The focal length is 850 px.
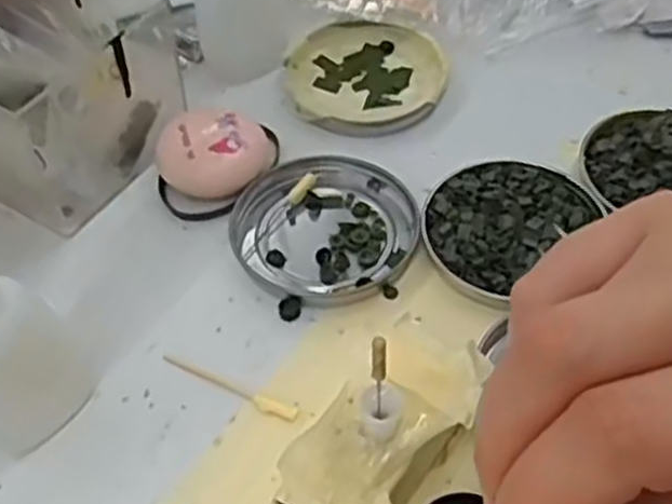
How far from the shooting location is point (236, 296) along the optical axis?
0.354 metres

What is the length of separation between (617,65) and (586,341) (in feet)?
1.125

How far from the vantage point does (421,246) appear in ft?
1.184

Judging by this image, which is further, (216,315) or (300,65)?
(300,65)

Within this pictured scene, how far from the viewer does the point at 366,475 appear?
265 mm

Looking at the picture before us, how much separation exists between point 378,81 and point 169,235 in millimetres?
139

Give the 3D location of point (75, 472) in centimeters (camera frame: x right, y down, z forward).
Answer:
(-9.3, 7.9, 30.7)

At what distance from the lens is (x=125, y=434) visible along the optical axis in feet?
1.040

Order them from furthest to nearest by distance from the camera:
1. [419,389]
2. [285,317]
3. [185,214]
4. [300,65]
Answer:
[300,65]
[185,214]
[285,317]
[419,389]

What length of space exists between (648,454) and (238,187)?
269 millimetres

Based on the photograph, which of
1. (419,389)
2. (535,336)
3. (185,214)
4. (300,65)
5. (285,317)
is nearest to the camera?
(535,336)

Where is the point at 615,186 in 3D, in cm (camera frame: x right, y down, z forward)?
(12.6, -3.0, 38.0)

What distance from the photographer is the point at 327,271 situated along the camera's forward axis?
1.178ft

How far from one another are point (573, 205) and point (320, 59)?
0.160 m

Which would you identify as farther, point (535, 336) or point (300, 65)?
point (300, 65)

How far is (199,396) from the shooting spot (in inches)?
12.80

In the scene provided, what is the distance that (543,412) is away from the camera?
0.152m

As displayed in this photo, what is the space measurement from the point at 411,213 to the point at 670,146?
0.124 m

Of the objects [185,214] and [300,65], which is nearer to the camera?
[185,214]

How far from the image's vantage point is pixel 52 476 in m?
0.307

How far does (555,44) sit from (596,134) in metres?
0.075

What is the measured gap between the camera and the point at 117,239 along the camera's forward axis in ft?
1.255

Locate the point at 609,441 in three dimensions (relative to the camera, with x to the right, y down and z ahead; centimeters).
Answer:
(4.6, 3.2, 14.0)
